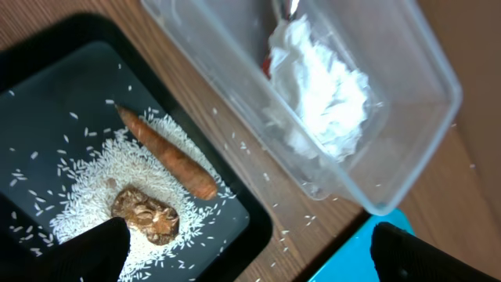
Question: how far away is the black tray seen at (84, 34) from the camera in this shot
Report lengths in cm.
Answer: 22.8 centimetres or so.

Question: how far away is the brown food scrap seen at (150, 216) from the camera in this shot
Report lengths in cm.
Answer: 23.7 centimetres or so.

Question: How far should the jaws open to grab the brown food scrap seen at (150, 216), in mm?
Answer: I'd say 32 millimetres.

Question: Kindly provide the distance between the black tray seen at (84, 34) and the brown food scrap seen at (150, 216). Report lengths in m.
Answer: It's about 0.177 metres.

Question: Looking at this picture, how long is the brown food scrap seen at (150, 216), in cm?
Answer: I'd put the brown food scrap seen at (150, 216) at 6.7 centimetres.

